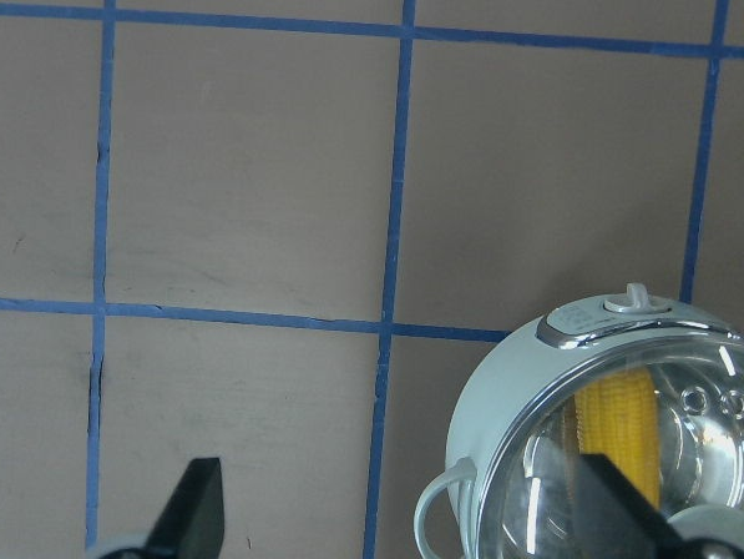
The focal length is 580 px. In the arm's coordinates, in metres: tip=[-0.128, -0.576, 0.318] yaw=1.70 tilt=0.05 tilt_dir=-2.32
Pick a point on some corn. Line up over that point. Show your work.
Corn: at (615, 408)
Spot straight below the gripper: (377, 307)
Gap right in the image ≈ 0.156 m
Gap up in the image ≈ -0.056 m
Image right, in the arm's axes = (cos(yaw), sin(yaw)) = (cos(1.70), sin(1.70)) = (-0.129, 0.992)
Image up, in the arm's axes = (-sin(yaw), cos(yaw)) = (-0.992, -0.129)
Move = gap right × image right + gap up × image up = 0.156 × (-0.129, 0.992) + (-0.056) × (-0.992, -0.129) = (0.035, 0.162) m
Target = tip + move = (-0.128, -0.576) + (0.035, 0.162) = (-0.093, -0.414) m
Distance to move = √(0.035² + 0.162²) = 0.166 m
Lined up before moving (within 0.02 m)? 0.166 ≥ 0.02, so no
